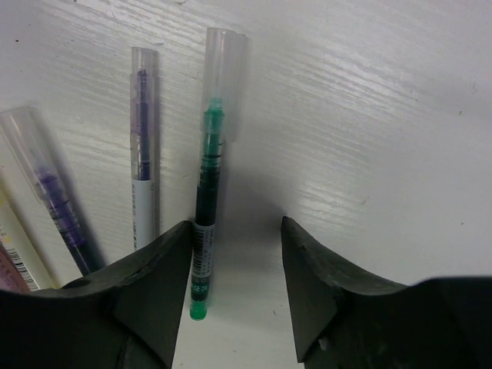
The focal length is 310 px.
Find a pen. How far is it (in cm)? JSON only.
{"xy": [144, 58], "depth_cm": 11.9}
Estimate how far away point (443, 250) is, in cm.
15.8
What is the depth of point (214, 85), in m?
0.12
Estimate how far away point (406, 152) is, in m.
0.14
